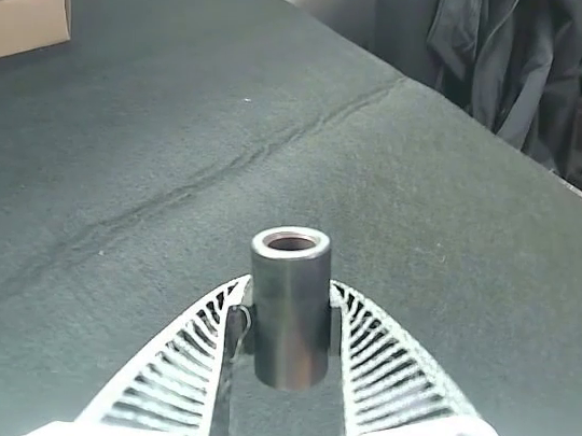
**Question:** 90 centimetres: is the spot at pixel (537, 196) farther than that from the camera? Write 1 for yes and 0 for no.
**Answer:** 0

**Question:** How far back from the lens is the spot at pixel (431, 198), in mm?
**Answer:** 368 millimetres

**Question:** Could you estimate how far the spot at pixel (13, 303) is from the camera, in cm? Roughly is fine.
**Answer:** 25 centimetres

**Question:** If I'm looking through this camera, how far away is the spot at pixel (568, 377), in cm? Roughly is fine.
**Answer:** 30 centimetres

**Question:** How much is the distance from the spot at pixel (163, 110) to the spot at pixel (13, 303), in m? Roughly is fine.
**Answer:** 0.18 metres

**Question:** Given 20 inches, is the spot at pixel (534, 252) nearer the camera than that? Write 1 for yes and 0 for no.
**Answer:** 1

